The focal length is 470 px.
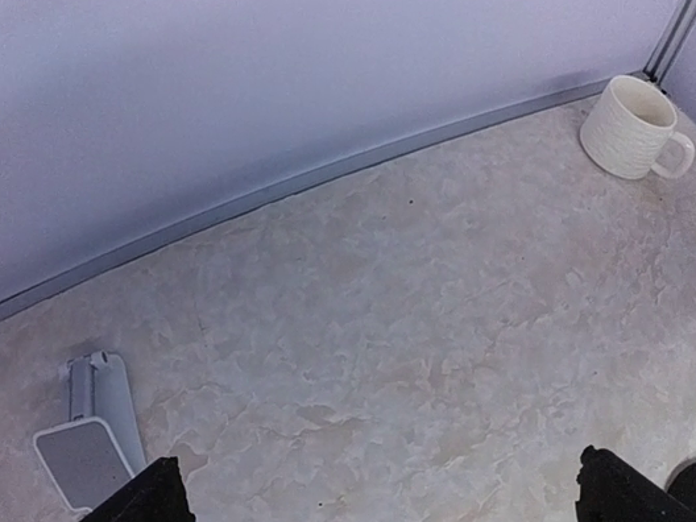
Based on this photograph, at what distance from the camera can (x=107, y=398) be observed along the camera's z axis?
1.087ft

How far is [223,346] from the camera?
1.206ft

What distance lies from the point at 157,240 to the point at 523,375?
1.168 ft

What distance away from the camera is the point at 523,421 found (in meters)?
0.336

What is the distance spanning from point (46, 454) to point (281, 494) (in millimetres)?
173

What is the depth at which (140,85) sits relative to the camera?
31.0cm

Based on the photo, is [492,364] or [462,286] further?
[462,286]

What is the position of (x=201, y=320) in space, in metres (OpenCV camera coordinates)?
(-0.124, 0.050, 0.378)

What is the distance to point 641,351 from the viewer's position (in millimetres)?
364

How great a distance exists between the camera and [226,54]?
32.6 centimetres

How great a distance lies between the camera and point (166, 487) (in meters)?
0.089

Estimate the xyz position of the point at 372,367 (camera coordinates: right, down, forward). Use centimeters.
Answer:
(1.9, 8.3, 36.0)

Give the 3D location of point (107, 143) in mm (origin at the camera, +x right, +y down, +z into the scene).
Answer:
(-196, -94, 335)

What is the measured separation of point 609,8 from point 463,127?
0.264 metres

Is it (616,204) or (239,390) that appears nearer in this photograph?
(239,390)

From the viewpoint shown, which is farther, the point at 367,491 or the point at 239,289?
the point at 239,289

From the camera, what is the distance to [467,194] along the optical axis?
452 millimetres

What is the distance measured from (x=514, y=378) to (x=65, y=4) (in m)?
0.430

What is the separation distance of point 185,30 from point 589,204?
42.1 cm

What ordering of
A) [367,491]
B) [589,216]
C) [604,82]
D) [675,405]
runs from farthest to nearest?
[604,82]
[589,216]
[675,405]
[367,491]

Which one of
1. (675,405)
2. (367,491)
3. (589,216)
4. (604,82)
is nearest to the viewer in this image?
(367,491)

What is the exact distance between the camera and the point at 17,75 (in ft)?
0.815

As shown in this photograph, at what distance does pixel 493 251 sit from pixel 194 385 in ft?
0.944
